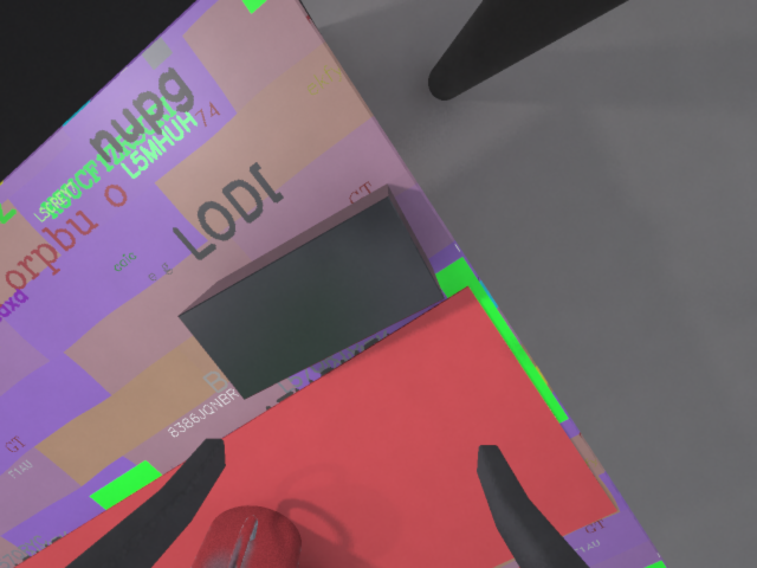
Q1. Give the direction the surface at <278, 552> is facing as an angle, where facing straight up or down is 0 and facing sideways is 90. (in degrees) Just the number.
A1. 89

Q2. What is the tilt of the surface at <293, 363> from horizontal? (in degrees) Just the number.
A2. 0

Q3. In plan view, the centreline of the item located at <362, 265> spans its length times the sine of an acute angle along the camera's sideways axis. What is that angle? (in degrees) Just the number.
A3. 59

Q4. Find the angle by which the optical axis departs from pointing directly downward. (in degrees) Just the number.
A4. 20

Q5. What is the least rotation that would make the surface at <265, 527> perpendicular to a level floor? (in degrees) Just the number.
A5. 1

